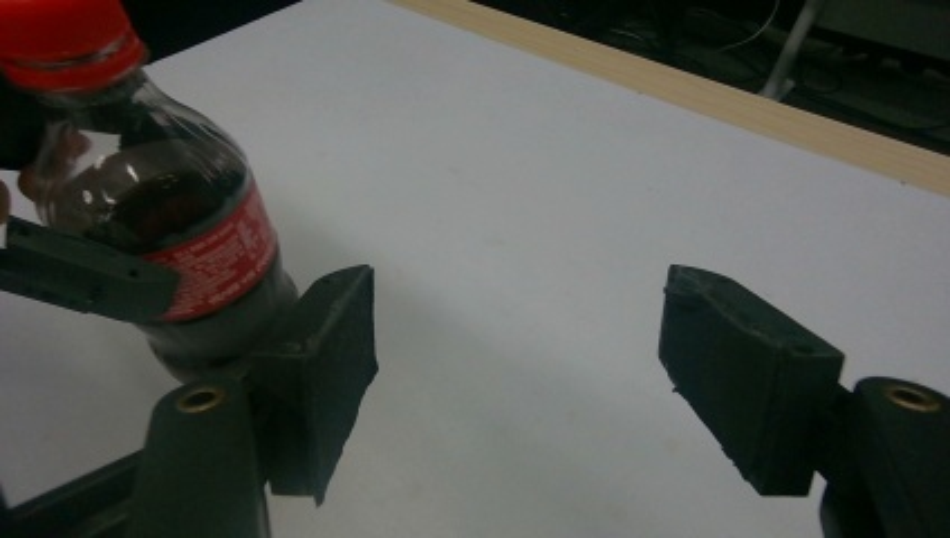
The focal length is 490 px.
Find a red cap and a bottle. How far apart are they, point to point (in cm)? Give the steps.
Red cap: pixel (70, 45), depth ≈ 11.5 cm
Bottle: pixel (146, 187), depth ≈ 13.7 cm
Offset in the image plane ≈ 3.0 cm
Depth offset = 13.7 − 11.5 = 2.2 cm
Distance = √(offset in the image plane² + depth offset²) = √(3.0² + 2.2²) = 3.7 cm
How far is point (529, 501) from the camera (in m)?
0.21
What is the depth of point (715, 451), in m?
0.22
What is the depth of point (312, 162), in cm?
36.8
